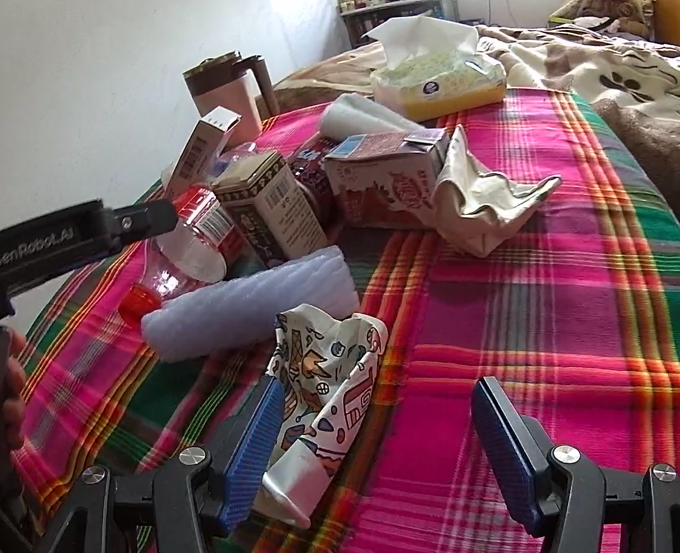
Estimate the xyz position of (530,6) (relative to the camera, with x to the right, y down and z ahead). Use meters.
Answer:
(1.235, -1.895, 1.711)

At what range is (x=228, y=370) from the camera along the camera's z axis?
0.18 metres

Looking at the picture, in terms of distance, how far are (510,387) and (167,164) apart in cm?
147.6

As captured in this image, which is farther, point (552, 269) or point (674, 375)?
point (552, 269)

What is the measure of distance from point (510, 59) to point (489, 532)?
847 mm

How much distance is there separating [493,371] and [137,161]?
1.41 meters

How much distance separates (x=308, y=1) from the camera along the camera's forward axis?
5.681 ft

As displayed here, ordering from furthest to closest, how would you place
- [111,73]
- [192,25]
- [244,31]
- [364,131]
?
[244,31]
[192,25]
[111,73]
[364,131]

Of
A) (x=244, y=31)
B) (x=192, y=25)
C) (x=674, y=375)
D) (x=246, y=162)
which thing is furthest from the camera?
(x=244, y=31)

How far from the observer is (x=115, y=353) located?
0.22 metres

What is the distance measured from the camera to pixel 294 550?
100mm

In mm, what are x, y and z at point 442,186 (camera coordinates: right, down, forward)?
(47, -43, 163)

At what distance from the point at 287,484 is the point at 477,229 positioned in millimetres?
133

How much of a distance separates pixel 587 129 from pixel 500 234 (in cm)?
21.2

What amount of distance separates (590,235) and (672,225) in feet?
0.22

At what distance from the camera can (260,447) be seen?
91 millimetres

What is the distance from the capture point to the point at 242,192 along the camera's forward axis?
173 mm

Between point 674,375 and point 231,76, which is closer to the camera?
point 674,375

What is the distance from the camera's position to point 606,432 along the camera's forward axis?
0.312ft

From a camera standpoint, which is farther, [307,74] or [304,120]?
[307,74]

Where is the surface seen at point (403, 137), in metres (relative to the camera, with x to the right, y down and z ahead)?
(0.035, -0.080, 0.196)

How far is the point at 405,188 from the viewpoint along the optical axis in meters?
0.20

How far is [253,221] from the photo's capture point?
0.614 feet
